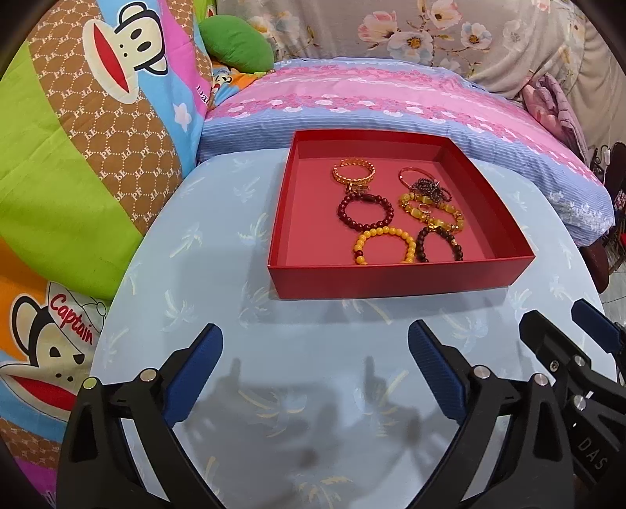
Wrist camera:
[request] Is the shallow red box seen at <395, 280> more distant from the camera than 40 cm?
[reply] nope
[request] Report the depth value at pixel <278, 93>. Give it in centimetres. Roughly is fine. Leave out the unit.
[reply] 50
[request] i need the depth for pixel <131, 378>
Give it in centimetres. Roughly is fine. Leave out the unit.
[reply] 15
